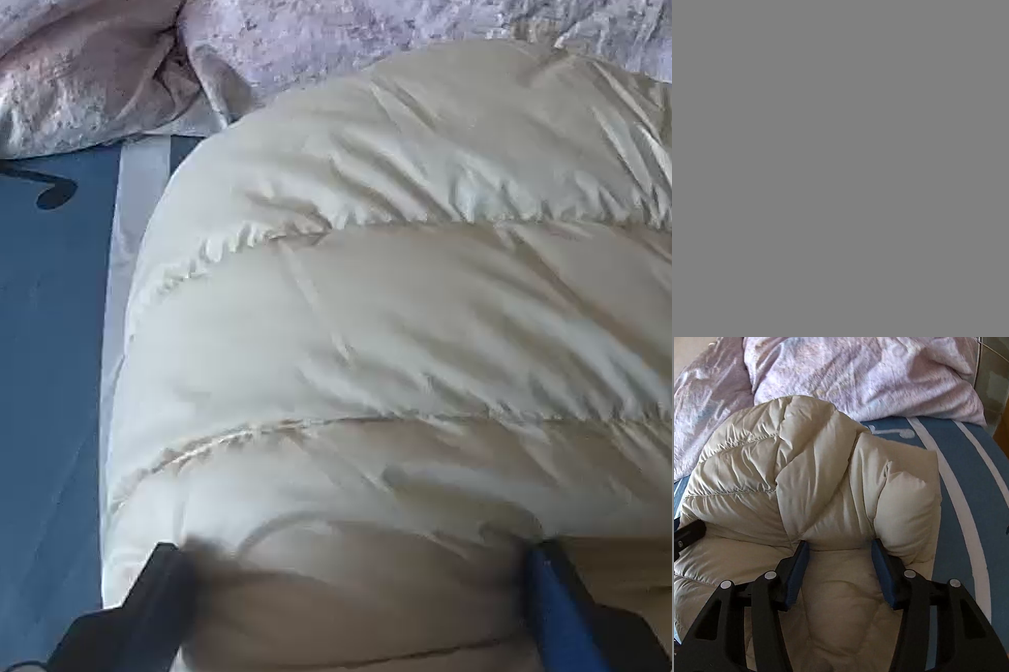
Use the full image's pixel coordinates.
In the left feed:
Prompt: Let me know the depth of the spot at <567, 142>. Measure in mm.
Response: Maybe 143 millimetres.

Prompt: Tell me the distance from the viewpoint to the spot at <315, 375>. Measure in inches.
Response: It's 5.0 inches away.

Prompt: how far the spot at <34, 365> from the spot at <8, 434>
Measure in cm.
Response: ~3.3 centimetres

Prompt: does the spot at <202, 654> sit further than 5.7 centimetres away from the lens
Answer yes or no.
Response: yes

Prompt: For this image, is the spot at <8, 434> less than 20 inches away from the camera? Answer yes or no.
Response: yes

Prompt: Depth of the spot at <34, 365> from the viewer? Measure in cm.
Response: I'd estimate 24.5 centimetres.

